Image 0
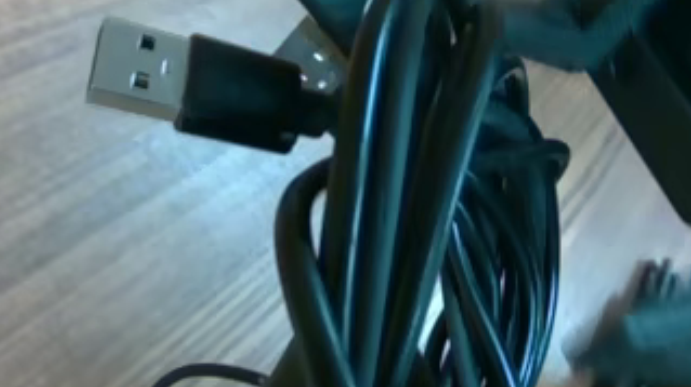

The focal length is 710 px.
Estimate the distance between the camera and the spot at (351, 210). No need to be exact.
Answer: 83 mm
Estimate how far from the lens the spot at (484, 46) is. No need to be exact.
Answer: 94 mm
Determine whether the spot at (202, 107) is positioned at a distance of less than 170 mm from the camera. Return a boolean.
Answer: true
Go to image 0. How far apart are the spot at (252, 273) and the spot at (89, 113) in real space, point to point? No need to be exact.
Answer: 95 mm
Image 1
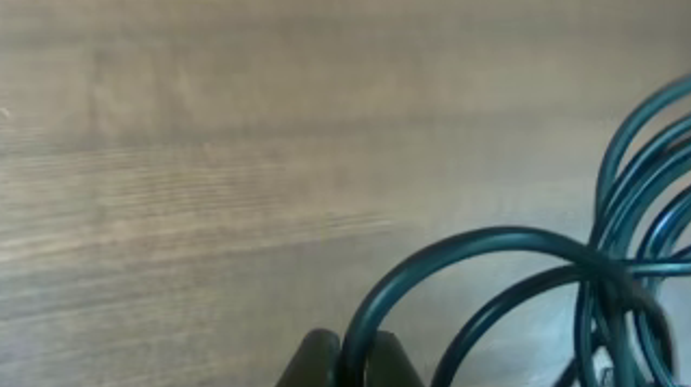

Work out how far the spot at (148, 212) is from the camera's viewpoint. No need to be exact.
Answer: 308 mm
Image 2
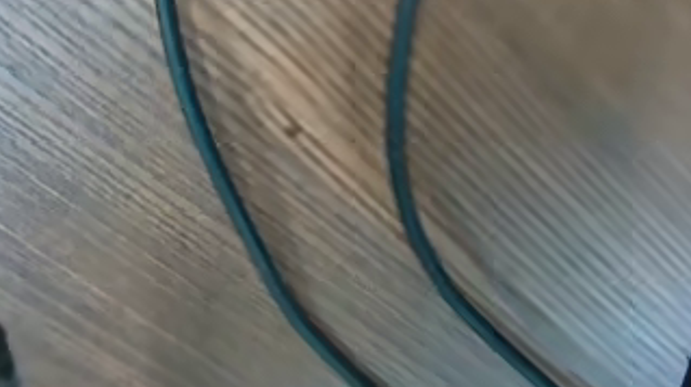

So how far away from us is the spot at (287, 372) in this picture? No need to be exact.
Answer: 186 mm
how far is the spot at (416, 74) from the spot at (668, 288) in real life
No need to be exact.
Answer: 89 mm
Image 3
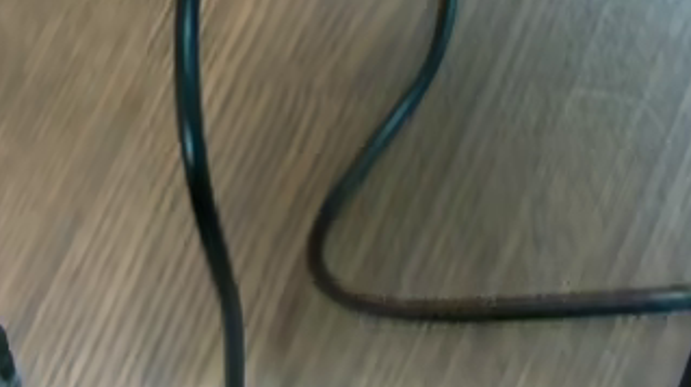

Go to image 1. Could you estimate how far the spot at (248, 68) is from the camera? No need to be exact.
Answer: 342 mm
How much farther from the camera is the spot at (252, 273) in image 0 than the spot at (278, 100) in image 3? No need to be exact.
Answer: 141 mm
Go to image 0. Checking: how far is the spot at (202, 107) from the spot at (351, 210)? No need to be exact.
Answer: 43 mm
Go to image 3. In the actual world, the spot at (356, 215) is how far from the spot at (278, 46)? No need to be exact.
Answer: 44 mm
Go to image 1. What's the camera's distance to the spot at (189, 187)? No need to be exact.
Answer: 317 mm
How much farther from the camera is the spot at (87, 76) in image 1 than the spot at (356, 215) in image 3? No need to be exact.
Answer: 155 mm
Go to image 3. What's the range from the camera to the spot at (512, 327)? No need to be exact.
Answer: 155 mm
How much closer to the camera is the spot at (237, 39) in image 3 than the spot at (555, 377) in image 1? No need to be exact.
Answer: 182 mm
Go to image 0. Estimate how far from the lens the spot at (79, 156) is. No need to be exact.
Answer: 261 mm
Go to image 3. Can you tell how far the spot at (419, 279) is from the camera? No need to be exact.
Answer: 158 mm
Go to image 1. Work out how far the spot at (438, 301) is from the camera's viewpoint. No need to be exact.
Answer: 340 mm
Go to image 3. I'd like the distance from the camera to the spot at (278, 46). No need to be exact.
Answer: 166 mm
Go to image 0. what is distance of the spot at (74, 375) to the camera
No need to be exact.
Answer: 248 mm
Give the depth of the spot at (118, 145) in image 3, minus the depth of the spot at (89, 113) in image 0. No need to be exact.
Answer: -99 mm
